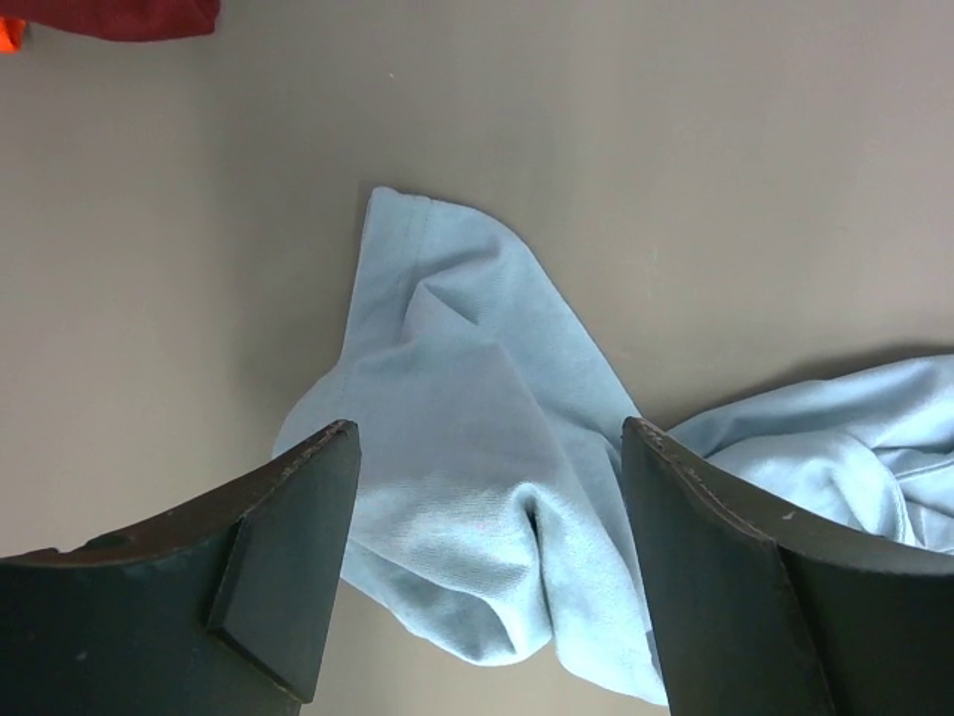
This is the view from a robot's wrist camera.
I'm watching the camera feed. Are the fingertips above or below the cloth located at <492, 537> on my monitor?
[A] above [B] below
A
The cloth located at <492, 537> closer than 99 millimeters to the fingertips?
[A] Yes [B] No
A
